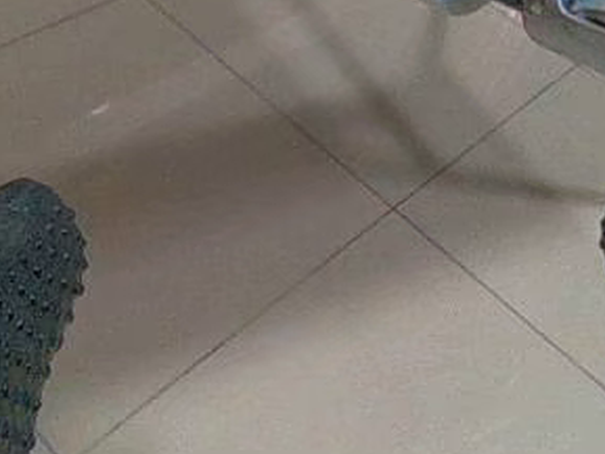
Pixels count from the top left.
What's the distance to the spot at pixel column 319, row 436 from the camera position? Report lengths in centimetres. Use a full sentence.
The depth of the spot at pixel column 319, row 436 is 86.4 cm.
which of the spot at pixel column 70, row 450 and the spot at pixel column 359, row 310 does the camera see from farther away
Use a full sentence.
Of the spot at pixel column 70, row 450 and the spot at pixel column 359, row 310, the more remote from the camera is the spot at pixel column 359, row 310.
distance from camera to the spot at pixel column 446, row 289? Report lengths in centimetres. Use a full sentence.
From the viewpoint of this photo, the spot at pixel column 446, row 289 is 98.5 cm away.
